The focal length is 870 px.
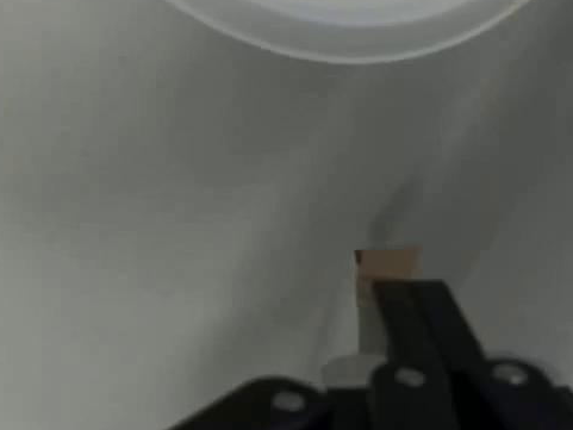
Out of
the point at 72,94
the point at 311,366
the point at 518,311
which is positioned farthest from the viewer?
the point at 518,311

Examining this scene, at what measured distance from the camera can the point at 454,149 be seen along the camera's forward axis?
0.854ft

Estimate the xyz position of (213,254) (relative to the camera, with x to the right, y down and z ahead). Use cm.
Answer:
(-1.9, 1.0, 22.7)

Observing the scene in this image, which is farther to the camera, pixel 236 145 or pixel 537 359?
pixel 537 359

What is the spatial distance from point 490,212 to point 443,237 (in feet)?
0.062

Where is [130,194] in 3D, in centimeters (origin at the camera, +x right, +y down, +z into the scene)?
(-3.8, -0.5, 21.3)

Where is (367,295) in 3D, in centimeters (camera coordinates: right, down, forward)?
(1.5, 1.6, 16.9)

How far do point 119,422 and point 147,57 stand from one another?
9.2cm

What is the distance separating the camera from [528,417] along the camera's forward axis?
11.5 centimetres

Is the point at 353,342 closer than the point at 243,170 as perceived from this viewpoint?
No

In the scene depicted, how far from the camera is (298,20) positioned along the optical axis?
0.157 metres

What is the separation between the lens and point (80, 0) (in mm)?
199

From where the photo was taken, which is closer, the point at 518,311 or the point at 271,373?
the point at 271,373

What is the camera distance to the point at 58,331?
0.209 m

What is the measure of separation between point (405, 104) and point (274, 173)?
0.149 feet

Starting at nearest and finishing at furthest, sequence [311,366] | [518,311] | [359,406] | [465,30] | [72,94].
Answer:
[359,406] < [465,30] < [72,94] < [311,366] < [518,311]

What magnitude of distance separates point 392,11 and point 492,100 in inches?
4.04

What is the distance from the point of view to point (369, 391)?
0.409 feet

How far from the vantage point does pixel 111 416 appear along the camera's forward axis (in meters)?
0.219

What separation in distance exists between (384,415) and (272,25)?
7.3 centimetres

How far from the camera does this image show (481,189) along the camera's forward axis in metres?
0.268

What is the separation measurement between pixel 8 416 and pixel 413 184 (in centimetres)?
12.8

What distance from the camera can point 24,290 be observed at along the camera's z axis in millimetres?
204
